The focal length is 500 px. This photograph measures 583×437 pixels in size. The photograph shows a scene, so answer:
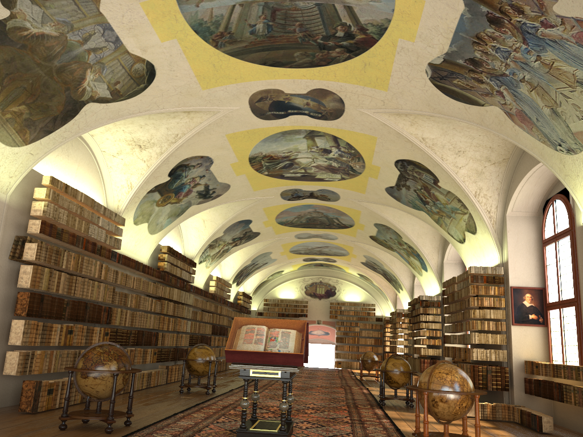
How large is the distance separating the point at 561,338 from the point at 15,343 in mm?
11959

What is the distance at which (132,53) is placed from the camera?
384 inches

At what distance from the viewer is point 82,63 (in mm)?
9399

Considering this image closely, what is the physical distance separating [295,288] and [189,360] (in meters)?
24.6

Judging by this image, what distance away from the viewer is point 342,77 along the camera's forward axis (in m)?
11.2

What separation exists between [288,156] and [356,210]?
19.8 feet

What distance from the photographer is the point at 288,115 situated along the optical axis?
13.4 meters

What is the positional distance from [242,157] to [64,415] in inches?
379

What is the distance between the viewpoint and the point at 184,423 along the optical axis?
9440 millimetres

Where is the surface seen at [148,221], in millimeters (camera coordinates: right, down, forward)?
(-4651, -246, 16463)

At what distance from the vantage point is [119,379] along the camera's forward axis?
8.56m

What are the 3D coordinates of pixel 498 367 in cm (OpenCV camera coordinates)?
(520, 348, 1267)

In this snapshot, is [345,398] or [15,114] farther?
[345,398]

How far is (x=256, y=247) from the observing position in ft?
94.4

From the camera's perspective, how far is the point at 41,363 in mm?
10497

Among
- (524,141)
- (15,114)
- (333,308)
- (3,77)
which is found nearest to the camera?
(3,77)

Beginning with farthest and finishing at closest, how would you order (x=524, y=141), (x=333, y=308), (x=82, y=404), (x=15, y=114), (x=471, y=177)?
(x=333, y=308) > (x=471, y=177) > (x=82, y=404) > (x=524, y=141) > (x=15, y=114)

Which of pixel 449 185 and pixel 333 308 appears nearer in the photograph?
pixel 449 185

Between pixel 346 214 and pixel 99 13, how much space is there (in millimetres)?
15521

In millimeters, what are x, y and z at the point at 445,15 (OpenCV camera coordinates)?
(2537, -3510, 8315)

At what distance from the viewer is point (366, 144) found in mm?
14509

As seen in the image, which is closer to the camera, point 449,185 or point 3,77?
point 3,77

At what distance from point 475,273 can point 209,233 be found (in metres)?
12.1
